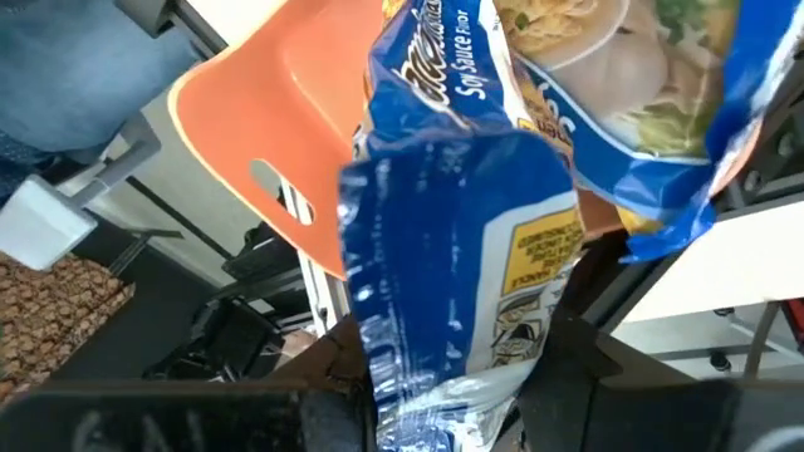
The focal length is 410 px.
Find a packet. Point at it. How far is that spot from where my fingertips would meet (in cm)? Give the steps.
Where the fingertips would meet: pixel (443, 297), depth ≈ 10.9 cm
Packet: pixel (461, 230), depth ≈ 5.2 cm
Ahead = object depth - fingertip depth = 5.2 - 10.9 = -5.7 cm
Right of the fingertips ≈ -0.3 cm
Down from the fingertips ≈ -1.8 cm
Distance = √(ahead² + right² + down²) = √((-5.7)² + (-0.3)² + (-1.8)²) = 6.0 cm
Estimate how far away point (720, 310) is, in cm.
28.4
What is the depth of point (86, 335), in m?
1.441
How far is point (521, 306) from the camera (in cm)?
6.3
